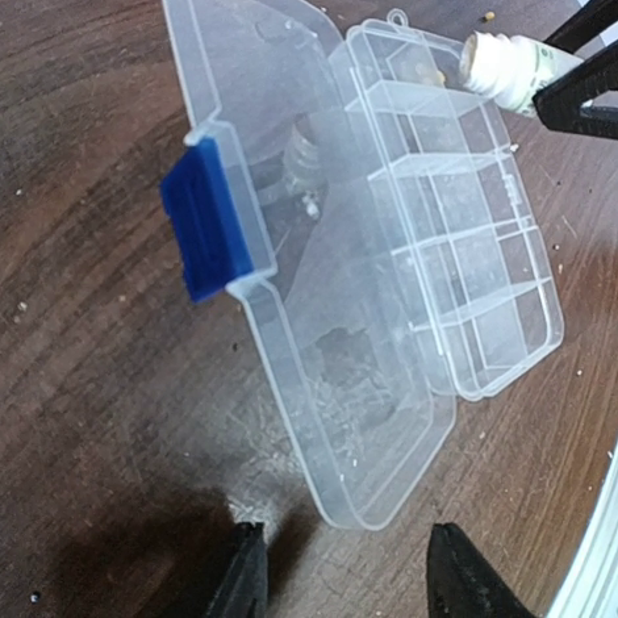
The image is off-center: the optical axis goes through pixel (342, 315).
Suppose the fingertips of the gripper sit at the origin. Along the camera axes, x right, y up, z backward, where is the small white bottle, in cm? (5.6, 13.9, -3.8)
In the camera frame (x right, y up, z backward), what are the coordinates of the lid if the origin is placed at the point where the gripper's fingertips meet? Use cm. (-0.4, 9.0, -2.9)
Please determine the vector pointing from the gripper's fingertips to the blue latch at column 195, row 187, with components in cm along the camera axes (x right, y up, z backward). (-2.5, 7.4, 2.5)
